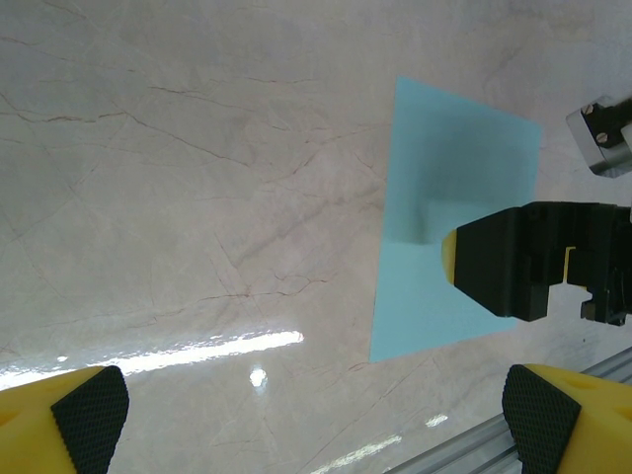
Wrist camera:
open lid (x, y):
not in view
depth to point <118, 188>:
0.163 metres
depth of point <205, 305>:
0.192 metres
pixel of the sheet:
<434, 189>
